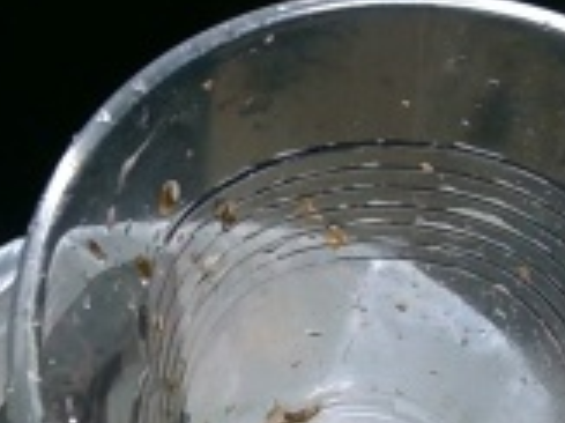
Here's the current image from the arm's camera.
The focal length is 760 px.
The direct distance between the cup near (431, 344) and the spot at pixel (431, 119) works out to 5cm.
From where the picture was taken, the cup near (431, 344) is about 15cm away.
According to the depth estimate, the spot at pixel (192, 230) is 12cm from the camera.
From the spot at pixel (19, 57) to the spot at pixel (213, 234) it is 134cm.
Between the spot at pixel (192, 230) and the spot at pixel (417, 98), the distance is 4cm.
